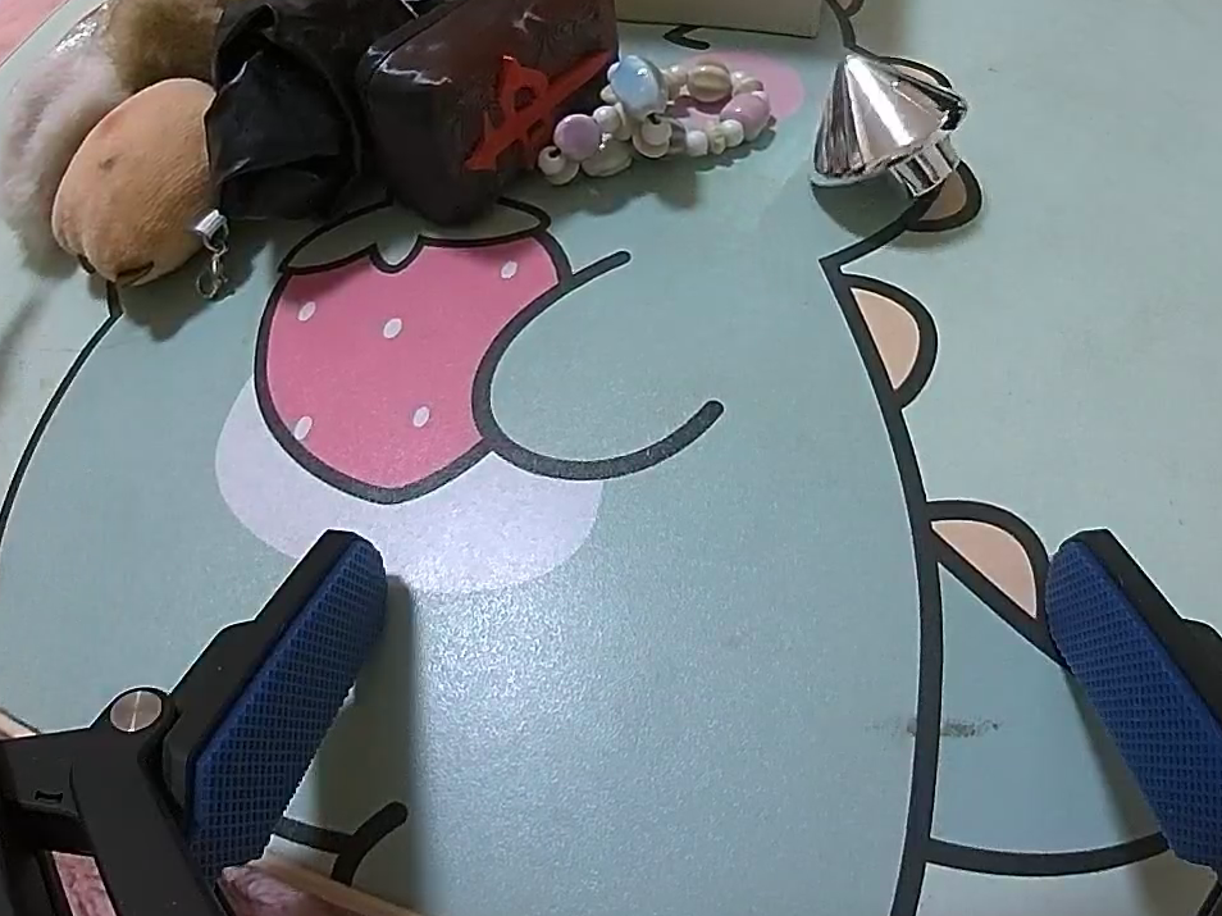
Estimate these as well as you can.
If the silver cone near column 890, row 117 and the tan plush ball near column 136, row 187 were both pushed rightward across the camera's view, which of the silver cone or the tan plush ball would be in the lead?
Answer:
the silver cone
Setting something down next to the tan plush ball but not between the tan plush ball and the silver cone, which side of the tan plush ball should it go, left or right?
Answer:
left
